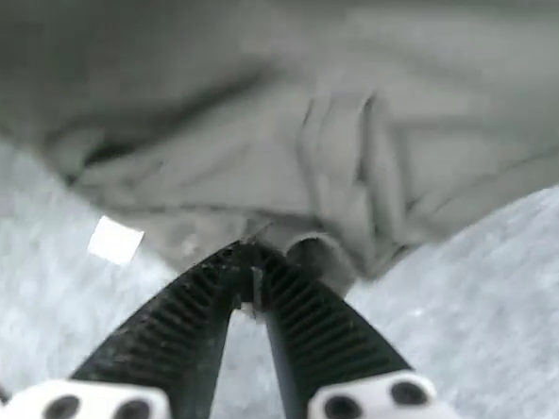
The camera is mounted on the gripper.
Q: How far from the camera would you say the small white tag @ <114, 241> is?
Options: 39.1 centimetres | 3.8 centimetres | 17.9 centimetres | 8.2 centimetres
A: 17.9 centimetres
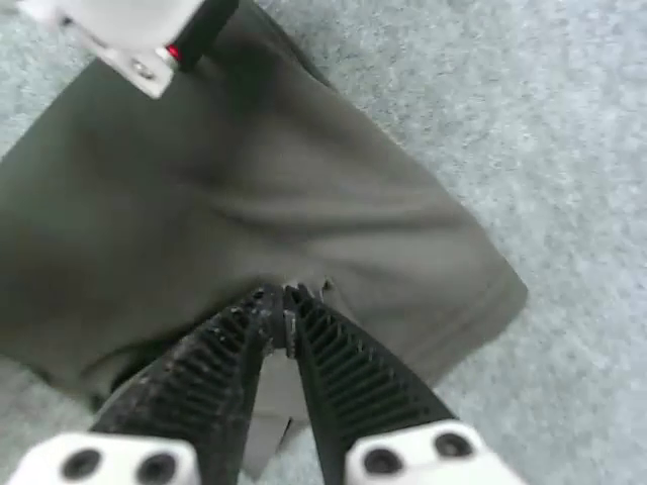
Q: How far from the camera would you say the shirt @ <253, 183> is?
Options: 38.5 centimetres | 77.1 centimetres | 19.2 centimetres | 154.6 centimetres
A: 19.2 centimetres
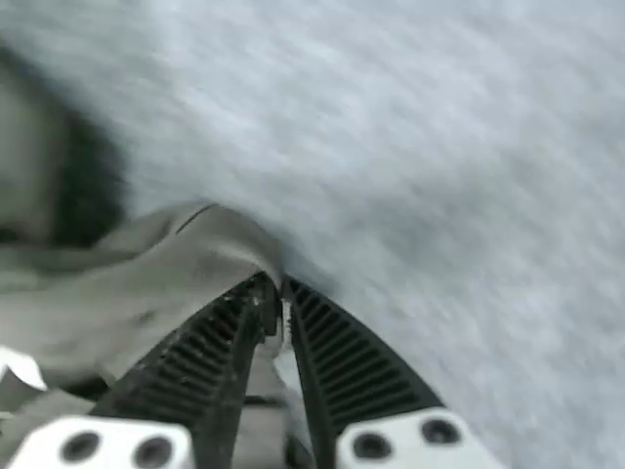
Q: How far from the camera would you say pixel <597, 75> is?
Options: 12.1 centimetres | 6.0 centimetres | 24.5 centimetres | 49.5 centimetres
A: 12.1 centimetres
